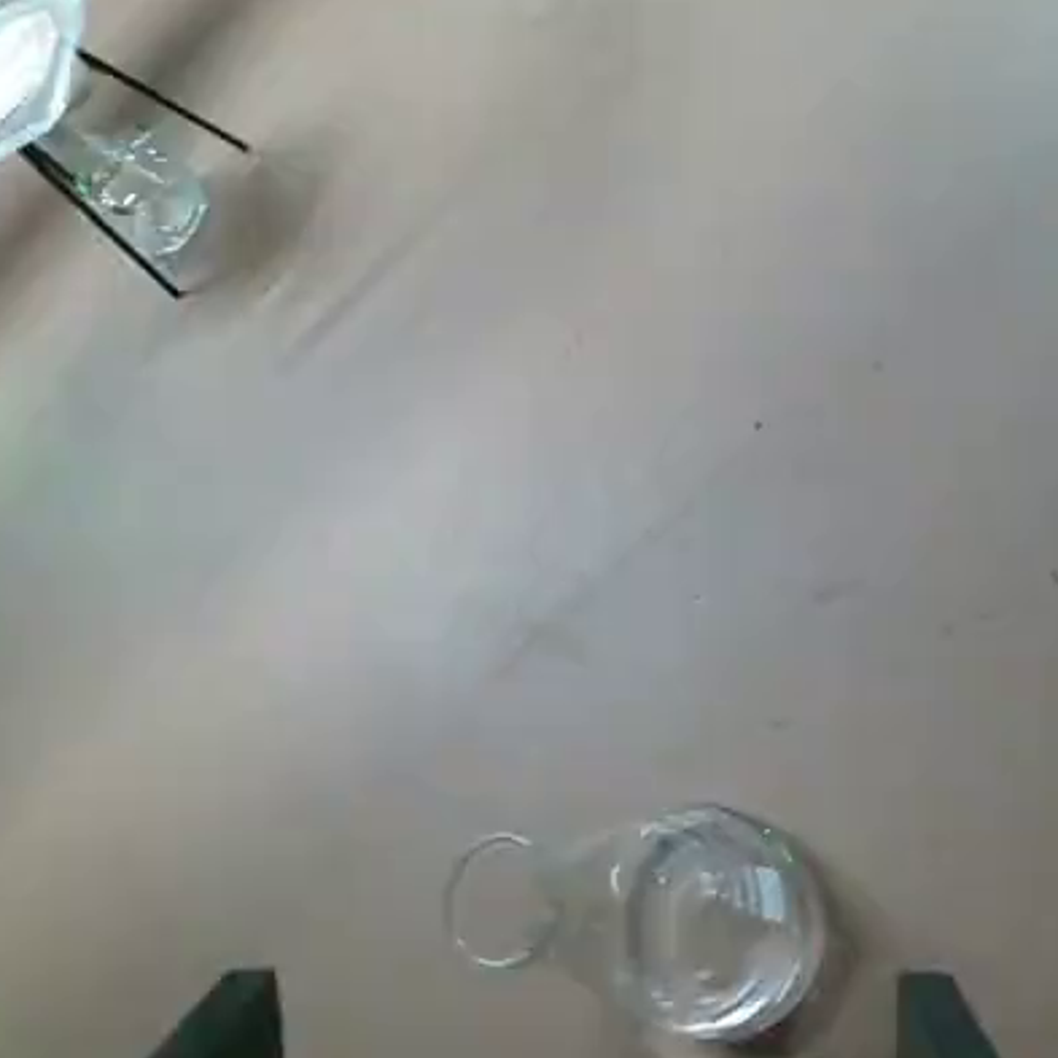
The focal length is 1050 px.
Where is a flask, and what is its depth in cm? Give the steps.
Position in the image: (695, 927)
Edge pixels: (626, 824), (653, 1030)
Size in the image = sqrt((653 - 626)^2 + (1030 - 824)^2) = 208 px
Physical size: about 8.0 cm
Depth = focal length * physical size / size in the image = 1050 * 8.0 / 208 = 40.4 cm
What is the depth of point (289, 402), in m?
0.600
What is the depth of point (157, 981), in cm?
51.8
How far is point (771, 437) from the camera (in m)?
0.454
